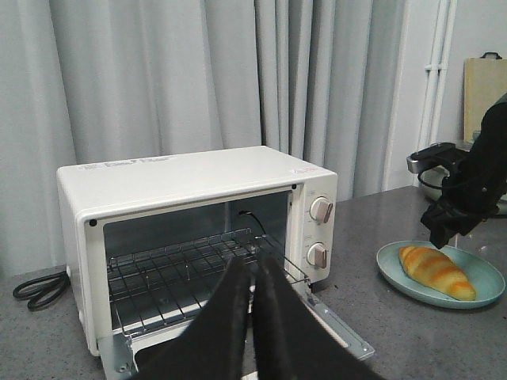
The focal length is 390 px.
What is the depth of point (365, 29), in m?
0.92
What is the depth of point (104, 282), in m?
0.45
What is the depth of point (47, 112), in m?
0.62
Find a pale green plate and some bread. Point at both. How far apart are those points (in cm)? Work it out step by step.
Pale green plate: pixel (488, 281), depth ≈ 66.5 cm
Bread: pixel (426, 265), depth ≈ 65.8 cm
Offset in the image plane ≈ 11.0 cm
Depth offset = 66.5 - 65.8 = 0.7 cm
Total distance = √(offset in the image plane² + depth offset²) = √(11.0² + 0.7²) = 11.0 cm
